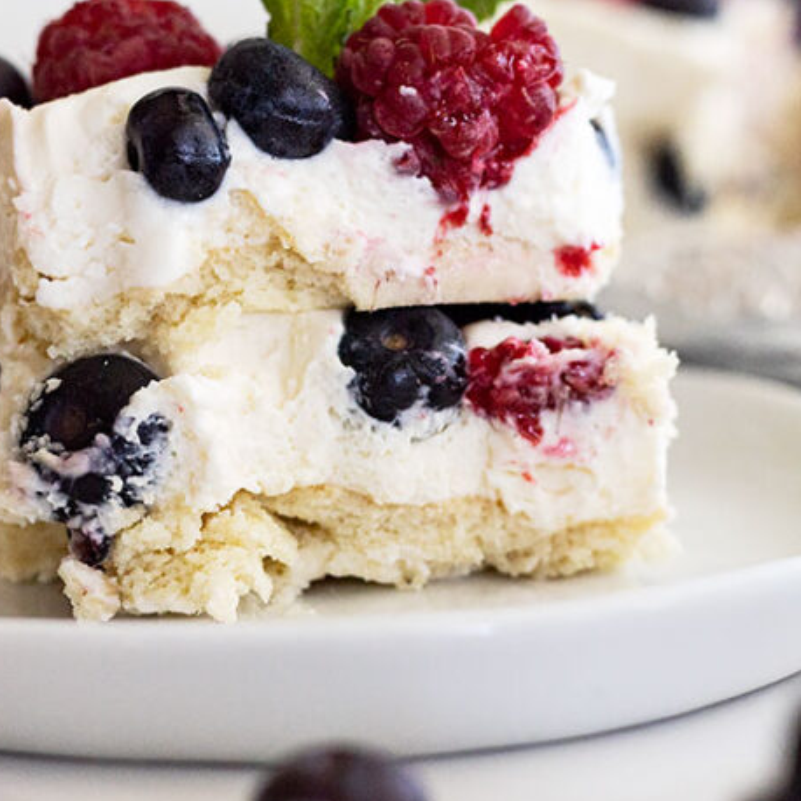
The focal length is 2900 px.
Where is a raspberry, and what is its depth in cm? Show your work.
Location: (453, 90)
Edges: (341, 55), (553, 118)
Span in the image = √((553 - 341)² + (118 - 55)²) = 221 px
Real span ≈ 2.3 cm
Distance from the camera = focal length · real span / span in the image = 2900 · 2.3 / 221 = 30.2 cm
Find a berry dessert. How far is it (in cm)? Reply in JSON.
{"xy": [285, 285], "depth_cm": 30.6}
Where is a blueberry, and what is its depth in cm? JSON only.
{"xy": [354, 793], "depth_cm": 24.2}
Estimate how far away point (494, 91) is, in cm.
30.1
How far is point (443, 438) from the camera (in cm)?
30.5
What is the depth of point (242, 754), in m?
0.27
